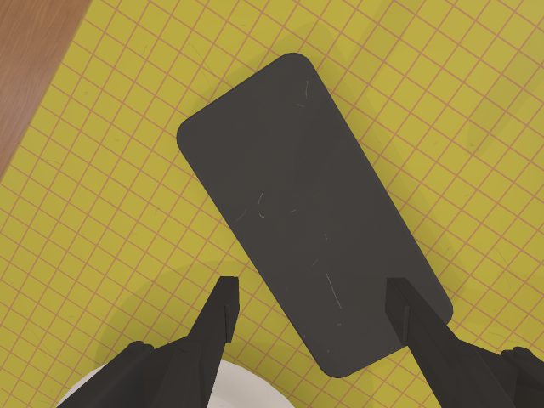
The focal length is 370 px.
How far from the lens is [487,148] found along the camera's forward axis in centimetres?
17.8

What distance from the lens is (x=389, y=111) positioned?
178 millimetres

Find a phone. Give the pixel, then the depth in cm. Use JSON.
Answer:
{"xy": [308, 212], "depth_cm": 18.0}

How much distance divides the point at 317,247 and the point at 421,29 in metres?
0.115

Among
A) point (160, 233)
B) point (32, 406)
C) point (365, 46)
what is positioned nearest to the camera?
point (365, 46)

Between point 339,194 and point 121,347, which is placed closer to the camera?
point 339,194

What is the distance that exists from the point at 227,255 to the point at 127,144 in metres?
0.078

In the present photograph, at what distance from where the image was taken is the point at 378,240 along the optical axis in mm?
180

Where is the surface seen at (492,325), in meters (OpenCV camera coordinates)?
(0.116, 0.064, 0.192)

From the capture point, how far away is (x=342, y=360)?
0.192 meters

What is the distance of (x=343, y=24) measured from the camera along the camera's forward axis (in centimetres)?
17.3

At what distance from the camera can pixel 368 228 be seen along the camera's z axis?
0.180 meters

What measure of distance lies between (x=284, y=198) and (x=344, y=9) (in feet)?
0.307

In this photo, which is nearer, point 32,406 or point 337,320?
point 337,320

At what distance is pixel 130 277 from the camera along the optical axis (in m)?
0.201

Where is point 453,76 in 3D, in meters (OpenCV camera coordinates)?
(0.086, -0.060, 0.174)

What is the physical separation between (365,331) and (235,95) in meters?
0.135

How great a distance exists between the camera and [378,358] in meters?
0.190
